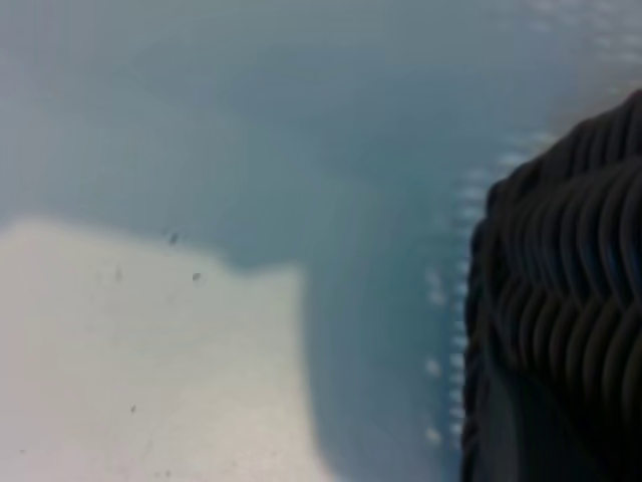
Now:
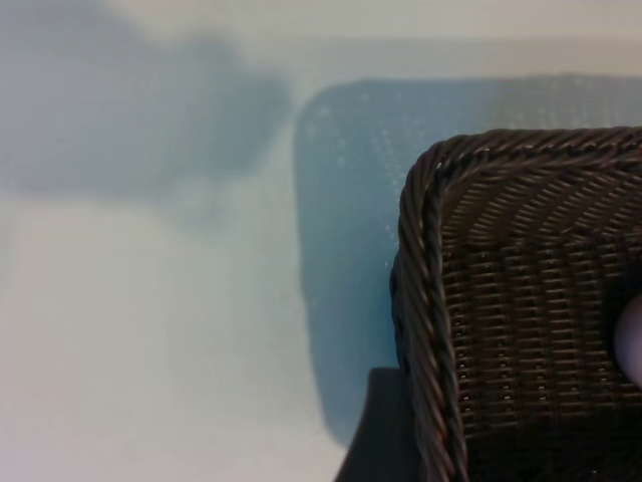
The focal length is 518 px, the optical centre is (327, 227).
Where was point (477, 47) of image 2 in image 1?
out of view
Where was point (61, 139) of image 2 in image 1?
out of view
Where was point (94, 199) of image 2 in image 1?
out of view
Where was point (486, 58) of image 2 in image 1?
out of view
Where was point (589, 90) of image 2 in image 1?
out of view
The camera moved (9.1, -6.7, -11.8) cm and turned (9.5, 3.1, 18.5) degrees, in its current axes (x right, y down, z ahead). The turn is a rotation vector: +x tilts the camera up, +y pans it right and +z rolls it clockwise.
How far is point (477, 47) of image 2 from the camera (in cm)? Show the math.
Match in image 1: out of view, so can't triangulate
Estimated depth ≈ 17.8 cm
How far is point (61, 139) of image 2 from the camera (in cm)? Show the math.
Match in image 1: out of view, so can't triangulate
Estimated depth ≈ 15.7 cm
